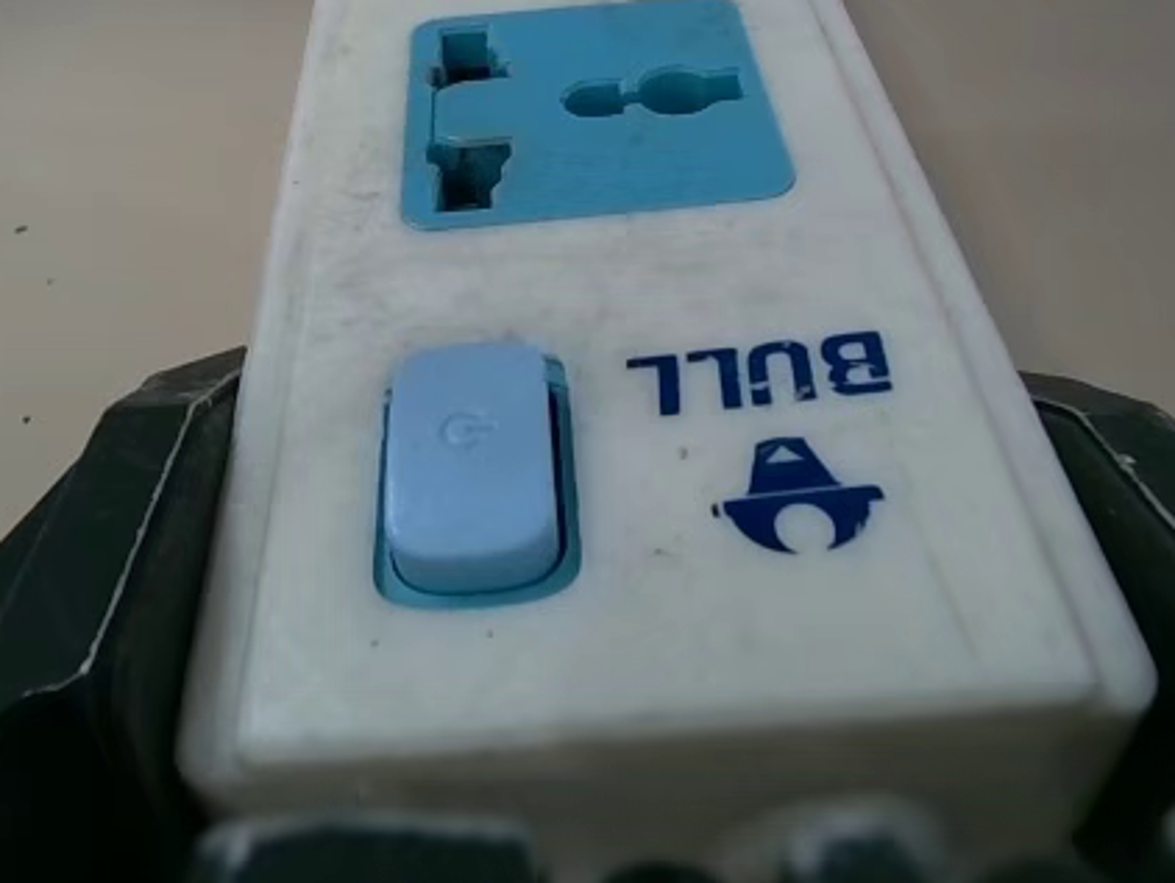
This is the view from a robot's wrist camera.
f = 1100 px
Query: Tell me the distance between the camera and the pale blue switch near column 466, row 469. Tell me briefly.
Result: Looks like 6.8 cm.
Query: I need the width of the pale blue switch near column 466, row 469. Tell me briefly.
Result: Just about 1.0 cm.
